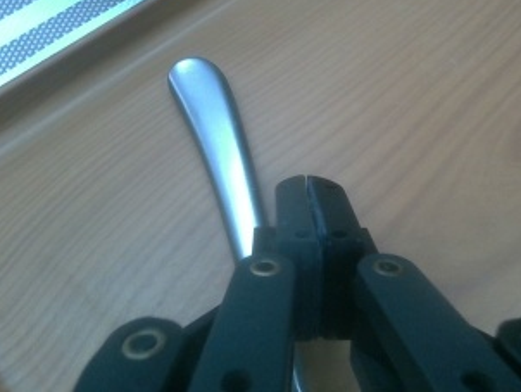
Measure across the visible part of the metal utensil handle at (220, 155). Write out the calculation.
Real span ≈ 1.4 cm
Opposite edges: (206, 161), (246, 146)
Apparent span = sqrt((246 - 206)^2 + (161 - 146)^2) = 43 px
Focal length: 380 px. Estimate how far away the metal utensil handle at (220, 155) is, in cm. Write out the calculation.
Depth = focal length * real span / apparent span = 380 * 1.4 / 43 = 12.4 cm
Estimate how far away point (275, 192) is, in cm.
9.3
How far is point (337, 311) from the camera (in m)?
0.078
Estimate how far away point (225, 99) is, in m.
0.124
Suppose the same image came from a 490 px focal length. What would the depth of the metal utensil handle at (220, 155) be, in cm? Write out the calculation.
Depth = focal length * real span / apparent span = 490 * 1.4 / 43 = 16.0 cm
